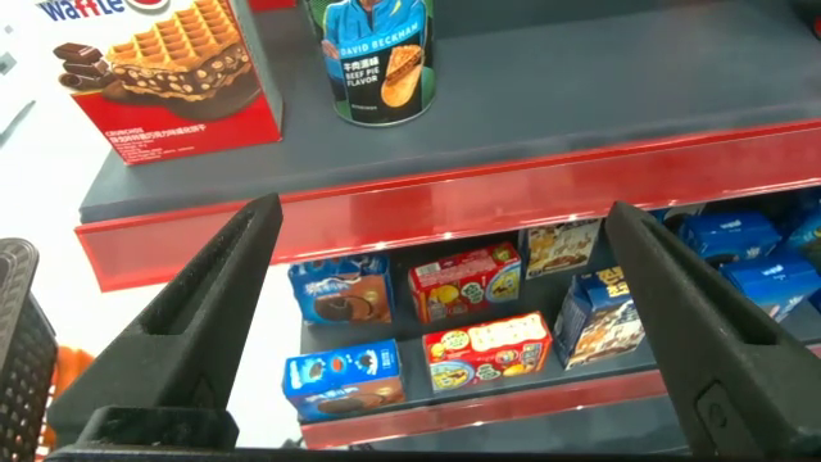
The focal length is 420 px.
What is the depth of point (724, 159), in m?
0.226
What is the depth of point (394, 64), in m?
0.216
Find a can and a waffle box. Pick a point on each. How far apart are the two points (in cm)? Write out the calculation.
Can: pixel (375, 32), depth ≈ 20.3 cm
Waffle box: pixel (152, 59), depth ≈ 19.3 cm
Offset across the image ≈ 10.5 cm
Depth offset = 20.3 - 19.3 = 1.0 cm
Total distance = sqrt(offset across the image^2 + depth offset^2) = sqrt(10.5^2 + 1.0^2) = 10.5 cm
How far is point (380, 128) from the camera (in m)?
0.242
